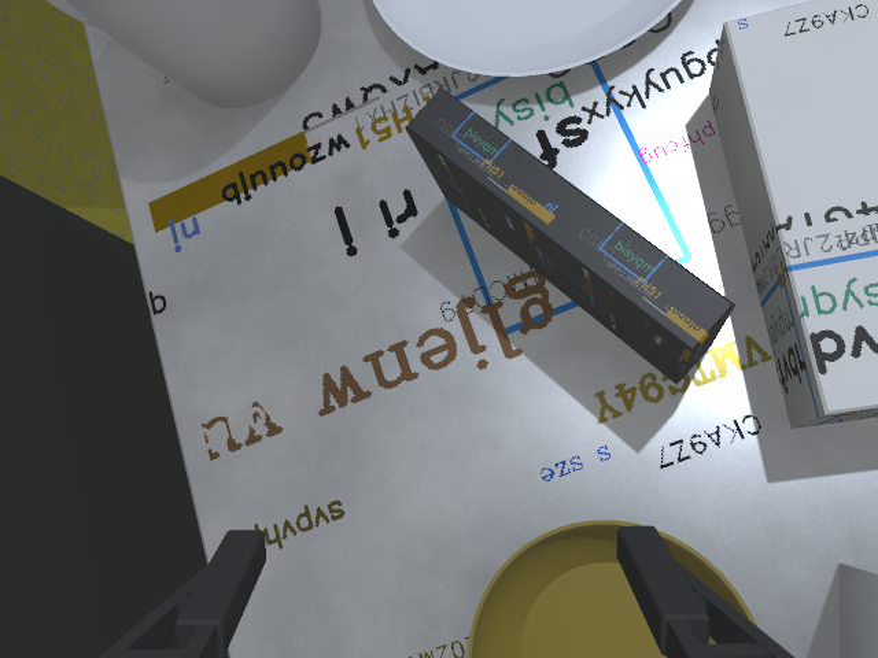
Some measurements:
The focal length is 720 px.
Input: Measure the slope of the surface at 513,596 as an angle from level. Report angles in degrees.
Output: 51
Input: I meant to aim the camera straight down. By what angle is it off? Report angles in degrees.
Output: 19
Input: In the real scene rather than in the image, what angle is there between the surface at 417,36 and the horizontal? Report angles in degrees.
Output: 34
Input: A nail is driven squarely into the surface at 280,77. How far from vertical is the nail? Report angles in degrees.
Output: 82
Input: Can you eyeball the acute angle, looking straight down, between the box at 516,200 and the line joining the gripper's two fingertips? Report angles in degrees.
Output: 44
